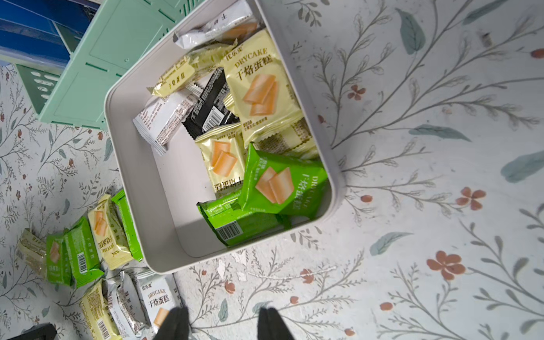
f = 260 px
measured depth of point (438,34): 21 cm.
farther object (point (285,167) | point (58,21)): Point (58,21).
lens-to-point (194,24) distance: 22 cm.
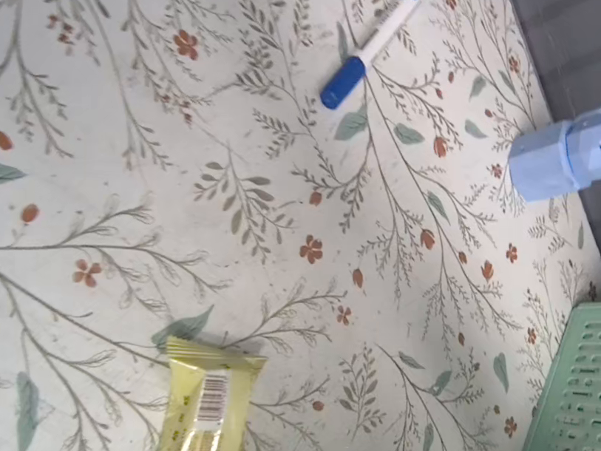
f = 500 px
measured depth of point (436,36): 41 cm.
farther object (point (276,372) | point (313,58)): Point (313,58).
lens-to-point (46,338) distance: 24 cm.
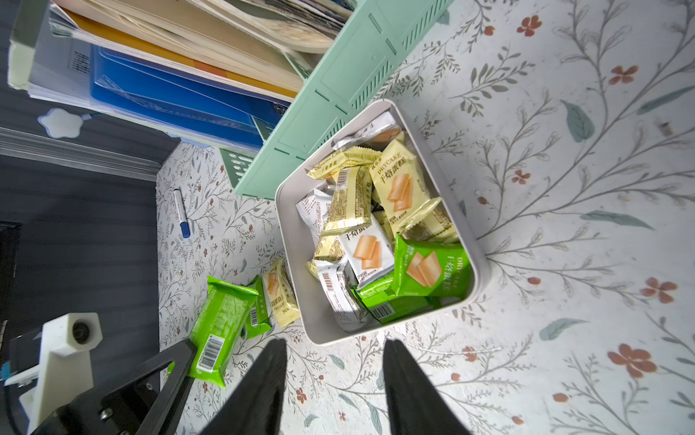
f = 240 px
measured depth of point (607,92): 18 cm.
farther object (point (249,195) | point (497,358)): Point (249,195).
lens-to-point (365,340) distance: 28 cm.
